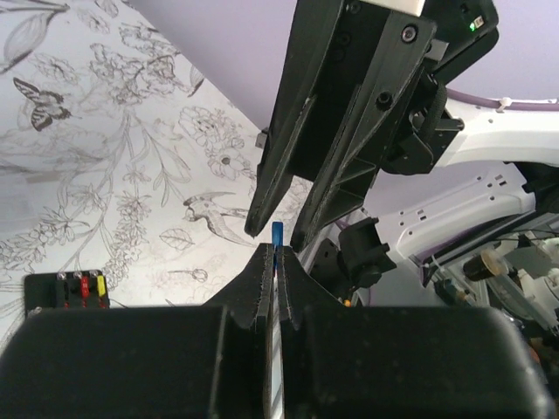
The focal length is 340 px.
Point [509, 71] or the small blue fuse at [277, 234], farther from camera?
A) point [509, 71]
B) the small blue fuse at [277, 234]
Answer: A
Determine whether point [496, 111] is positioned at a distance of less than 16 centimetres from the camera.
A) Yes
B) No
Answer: B
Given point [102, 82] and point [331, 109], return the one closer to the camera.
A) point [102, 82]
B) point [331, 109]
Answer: B
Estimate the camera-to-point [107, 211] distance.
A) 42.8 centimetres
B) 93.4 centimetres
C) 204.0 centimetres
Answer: A
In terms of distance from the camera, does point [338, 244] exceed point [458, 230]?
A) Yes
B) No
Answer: A
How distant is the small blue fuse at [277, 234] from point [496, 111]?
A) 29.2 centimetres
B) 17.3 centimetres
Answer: A
